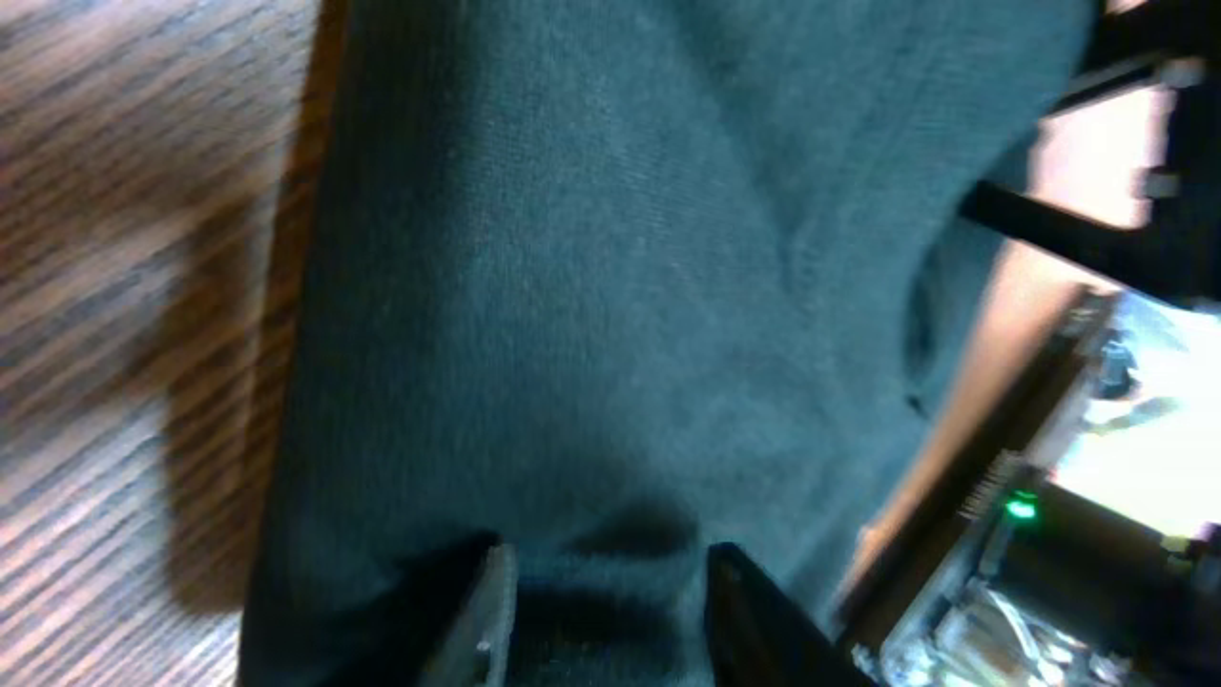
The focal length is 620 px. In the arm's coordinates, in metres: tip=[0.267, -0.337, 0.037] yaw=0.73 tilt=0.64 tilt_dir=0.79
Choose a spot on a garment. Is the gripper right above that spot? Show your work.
Garment: pixel (645, 279)
Spot straight below the gripper: (504, 460)
Error right in the picture ~ 0.037 m
Error up in the picture ~ 0.028 m
Picture right, in the arm's axes = (cos(yaw), sin(yaw)) = (cos(0.73), sin(0.73)) = (0.745, 0.667)
Picture up, in the arm's axes = (-sin(yaw), cos(yaw)) = (-0.667, 0.745)
Move = error right * picture right + error up * picture up = 0.037 * (0.745, 0.667) + 0.028 * (-0.667, 0.745) = (0.009, 0.046) m
Target = tip + move = (0.267, -0.337) + (0.009, 0.046) = (0.276, -0.291) m
Length of the move = sqrt(0.009**2 + 0.046**2) = 0.047 m
Lined up (within 0.02 m)? 0.047 >= 0.02, so no
